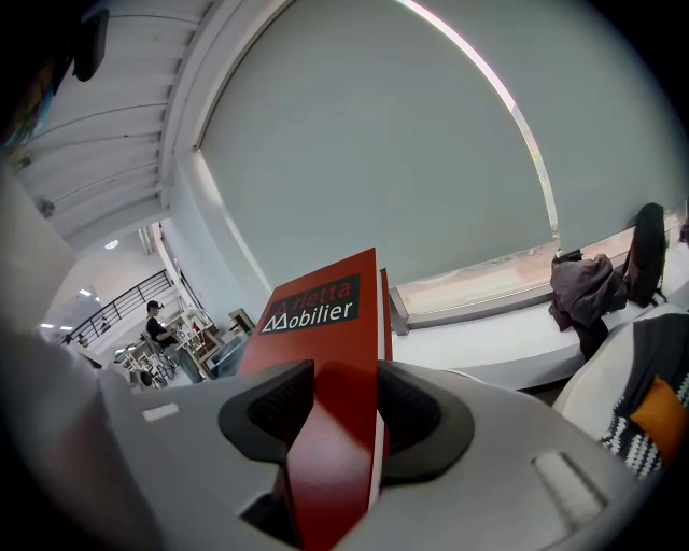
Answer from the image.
Prompt: What is the distance between the camera and the spot at (366, 140)?
Response: In camera coordinates, the spot at (366, 140) has a depth of 0.53m.

Prompt: Determine whether the spot at (419, 191) is located at a distance greater than 1m from the camera. Reply YES or NO.
Response: NO

Prompt: Find the distance between the spot at (329, 231) and the camera.
Response: The depth of the spot at (329, 231) is 0.81m.

Prompt: Report the depth value at the spot at (261, 274).
Response: The spot at (261, 274) sits 1.32m from the camera.

Prompt: The spot at (455, 170) and the spot at (360, 262): which one is nearer to the camera?
Response: Measured from the camera, the closer of the spot at (455, 170) and the spot at (360, 262) is the spot at (360, 262).

